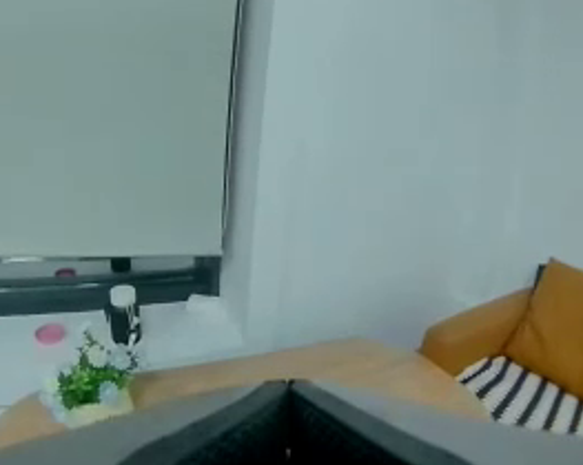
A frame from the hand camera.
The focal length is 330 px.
Prompt: What's the distance between pixel column 295, row 47 and pixel column 577, row 293 (m)?
Response: 1.11 meters.

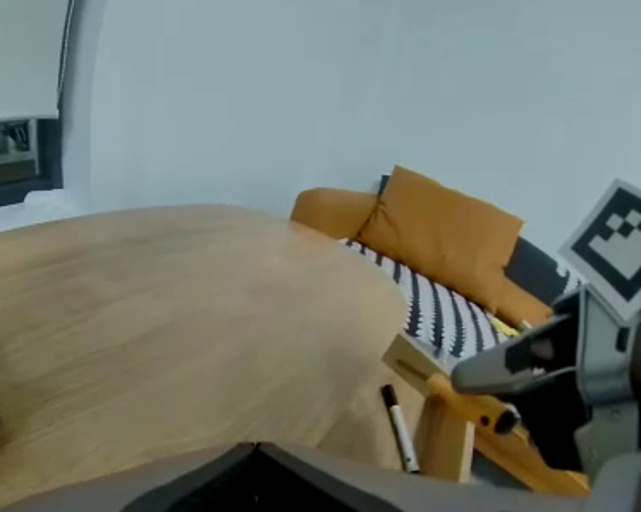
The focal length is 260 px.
Prompt: What's the distance between pixel column 360, row 457 and pixel column 430, row 444 (m)?
Response: 0.14 meters.

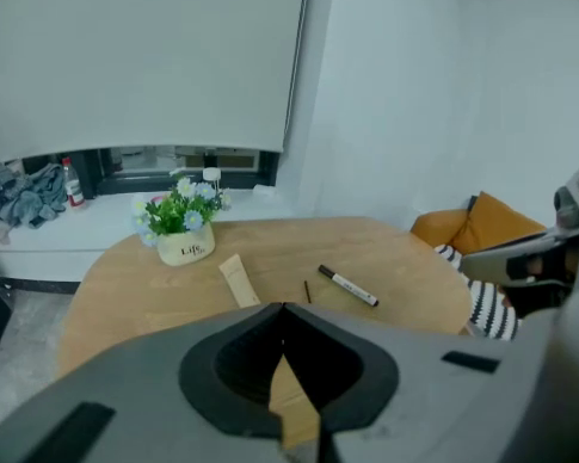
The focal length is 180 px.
Prompt: What's the distance between pixel column 431, row 241 and pixel column 390, row 185 (m)?
Response: 0.38 meters.

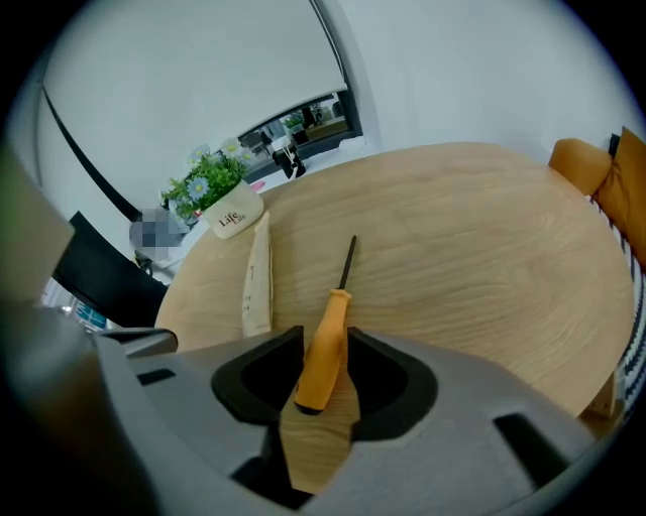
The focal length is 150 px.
Prompt: What's the distance between pixel column 240, row 288 and pixel column 339, row 140 (m)?
Response: 0.73 meters.

